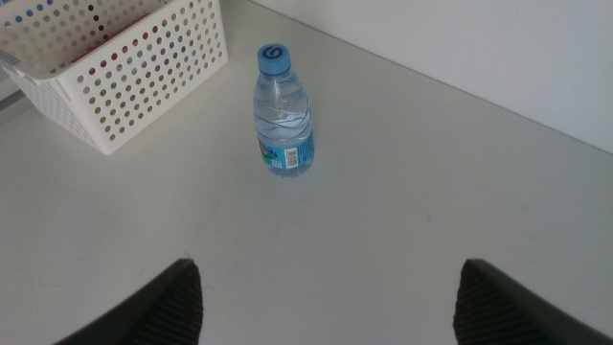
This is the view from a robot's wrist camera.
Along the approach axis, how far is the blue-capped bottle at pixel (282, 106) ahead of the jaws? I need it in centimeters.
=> Approximately 33.4 cm.
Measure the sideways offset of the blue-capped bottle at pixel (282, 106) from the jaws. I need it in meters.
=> From here, 0.033 m to the left.
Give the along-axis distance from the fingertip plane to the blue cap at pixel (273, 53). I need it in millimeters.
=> About 329 mm along the axis.
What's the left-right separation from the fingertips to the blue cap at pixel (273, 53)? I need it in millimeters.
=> Around 39 mm to the left.
